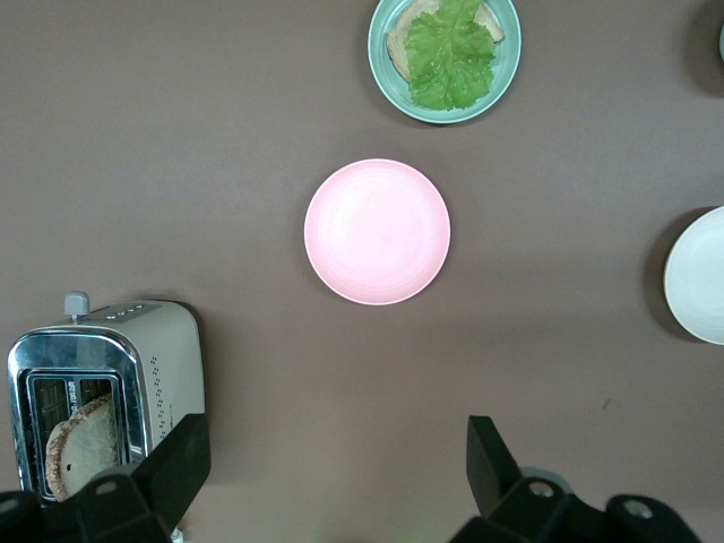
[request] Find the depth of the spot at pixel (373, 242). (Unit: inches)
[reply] Around 24.3 in.
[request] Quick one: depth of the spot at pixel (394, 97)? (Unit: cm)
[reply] Around 57.9 cm.
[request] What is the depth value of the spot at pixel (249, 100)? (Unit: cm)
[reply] Around 59.9 cm.
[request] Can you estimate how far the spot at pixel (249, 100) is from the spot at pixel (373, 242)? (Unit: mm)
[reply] Around 260 mm.
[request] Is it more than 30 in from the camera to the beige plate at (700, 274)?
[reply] No.
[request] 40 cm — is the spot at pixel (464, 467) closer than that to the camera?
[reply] No.
